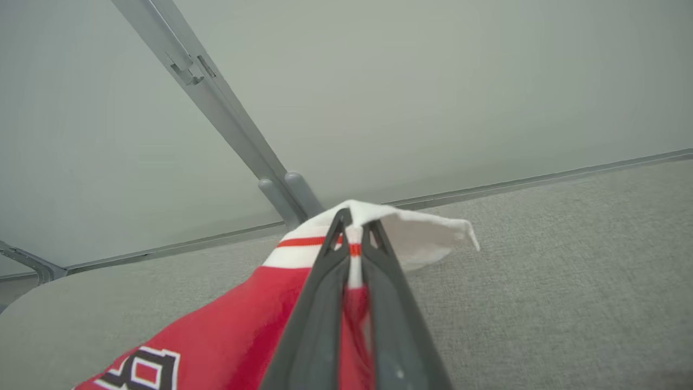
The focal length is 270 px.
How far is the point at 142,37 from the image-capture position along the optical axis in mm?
374

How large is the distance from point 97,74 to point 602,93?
825 mm

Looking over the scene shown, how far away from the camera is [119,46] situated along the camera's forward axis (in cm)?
38.3

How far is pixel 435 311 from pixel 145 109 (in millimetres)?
551

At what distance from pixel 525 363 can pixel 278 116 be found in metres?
0.457

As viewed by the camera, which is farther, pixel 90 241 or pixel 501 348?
pixel 90 241

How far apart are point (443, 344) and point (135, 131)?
0.607 m

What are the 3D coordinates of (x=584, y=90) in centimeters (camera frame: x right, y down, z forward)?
(38.6, -16.6, 41.5)

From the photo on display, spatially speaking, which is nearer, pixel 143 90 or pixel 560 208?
pixel 560 208

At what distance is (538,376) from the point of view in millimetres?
160

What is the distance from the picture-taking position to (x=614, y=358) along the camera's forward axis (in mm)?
154

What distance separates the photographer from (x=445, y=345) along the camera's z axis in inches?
7.36

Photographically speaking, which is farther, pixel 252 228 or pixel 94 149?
pixel 252 228

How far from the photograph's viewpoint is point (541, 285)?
7.70 inches

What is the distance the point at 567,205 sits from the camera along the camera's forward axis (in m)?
0.240

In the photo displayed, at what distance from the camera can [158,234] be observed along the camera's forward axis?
30.24 inches

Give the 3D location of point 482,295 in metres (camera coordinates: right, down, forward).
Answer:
(0.105, 0.078, 0.203)

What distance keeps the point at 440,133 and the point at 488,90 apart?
0.331 ft

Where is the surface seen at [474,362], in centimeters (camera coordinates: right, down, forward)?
(8.6, 11.3, 17.6)

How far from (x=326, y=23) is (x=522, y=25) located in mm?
267

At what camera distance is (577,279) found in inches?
7.50

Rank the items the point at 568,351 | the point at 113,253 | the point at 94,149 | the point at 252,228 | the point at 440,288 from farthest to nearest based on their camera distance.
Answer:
the point at 113,253, the point at 252,228, the point at 94,149, the point at 440,288, the point at 568,351

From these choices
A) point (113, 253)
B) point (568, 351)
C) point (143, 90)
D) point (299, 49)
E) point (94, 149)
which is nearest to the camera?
point (568, 351)
